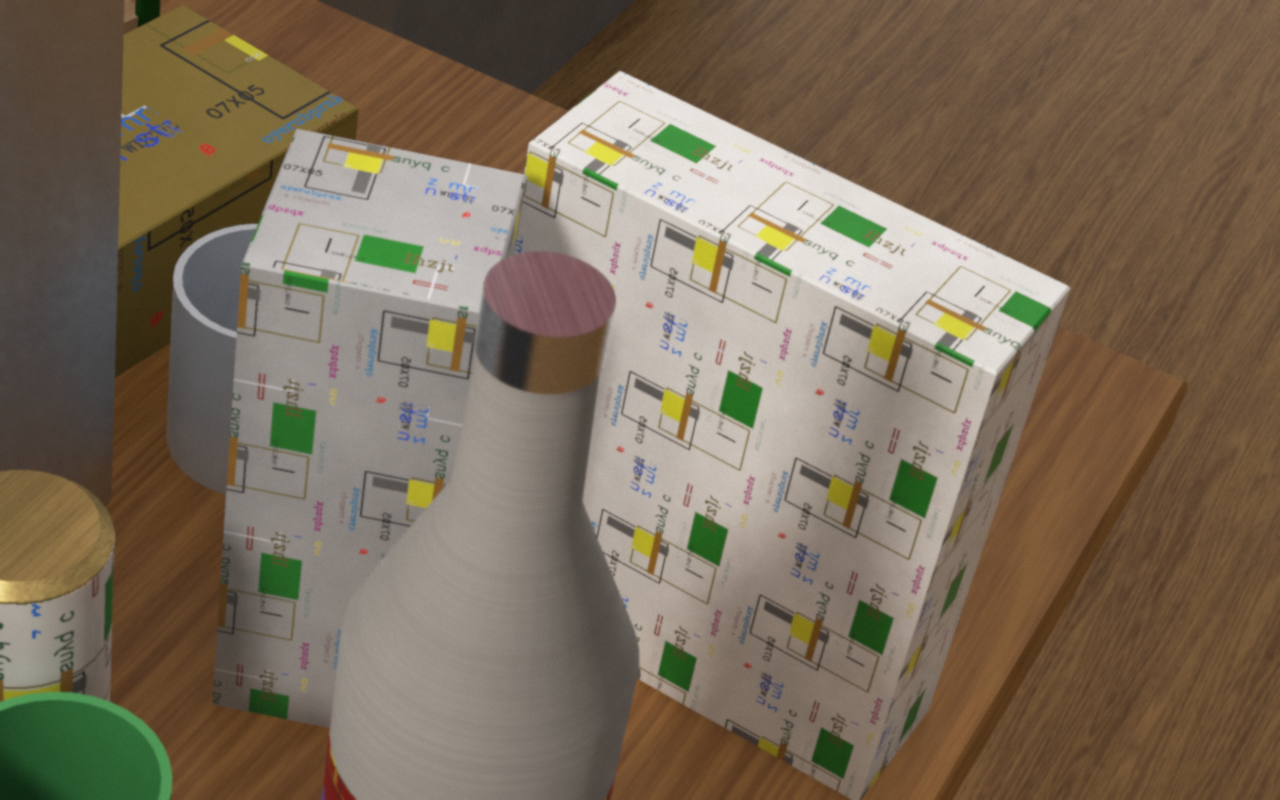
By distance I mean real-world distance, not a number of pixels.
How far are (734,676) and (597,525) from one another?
69mm

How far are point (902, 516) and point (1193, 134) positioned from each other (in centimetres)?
217.8

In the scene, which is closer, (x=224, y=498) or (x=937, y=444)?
(x=937, y=444)

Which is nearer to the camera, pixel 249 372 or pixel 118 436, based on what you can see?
pixel 249 372

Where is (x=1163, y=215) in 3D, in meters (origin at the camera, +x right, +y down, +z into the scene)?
(0.557, -0.196, 2.759)

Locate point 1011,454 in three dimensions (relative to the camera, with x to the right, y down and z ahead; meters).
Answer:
(0.119, 0.017, 0.830)

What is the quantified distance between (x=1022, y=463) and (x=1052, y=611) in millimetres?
79

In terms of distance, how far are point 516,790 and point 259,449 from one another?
19.5 cm

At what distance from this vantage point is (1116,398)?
1.065 meters

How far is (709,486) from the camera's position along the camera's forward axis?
838 mm

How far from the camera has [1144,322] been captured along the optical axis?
8.571 ft

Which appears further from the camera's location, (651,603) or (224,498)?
(224,498)

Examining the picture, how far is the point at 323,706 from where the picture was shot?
86.1 cm

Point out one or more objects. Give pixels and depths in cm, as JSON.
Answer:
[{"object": "box", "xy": [344, 395], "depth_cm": 77.1}]

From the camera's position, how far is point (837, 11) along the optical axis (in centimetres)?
296.4

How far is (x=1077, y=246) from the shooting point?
106.01 inches

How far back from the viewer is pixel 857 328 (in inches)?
30.36

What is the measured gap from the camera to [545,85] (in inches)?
108.83
